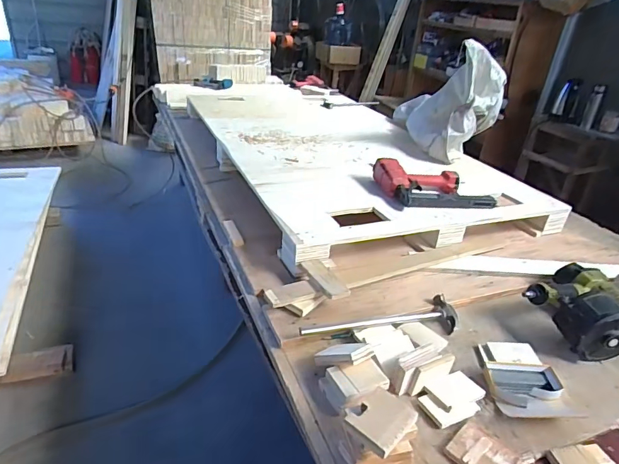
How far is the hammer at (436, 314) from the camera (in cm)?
90.8
